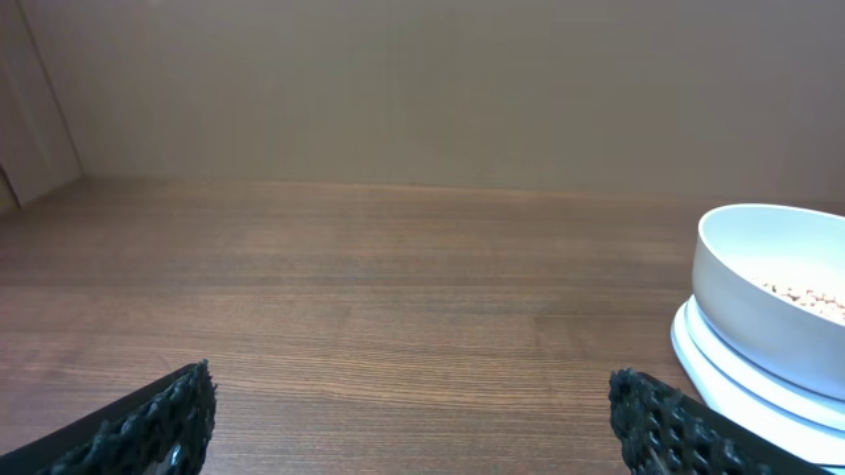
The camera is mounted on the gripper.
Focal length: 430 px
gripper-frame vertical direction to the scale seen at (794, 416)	Down.
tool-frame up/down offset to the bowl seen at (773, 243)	Down by 8.4 cm.
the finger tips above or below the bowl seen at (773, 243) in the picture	Below.
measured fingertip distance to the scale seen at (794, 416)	29.1 cm.
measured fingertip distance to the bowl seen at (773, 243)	38.3 cm.
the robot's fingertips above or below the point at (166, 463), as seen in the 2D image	Above.
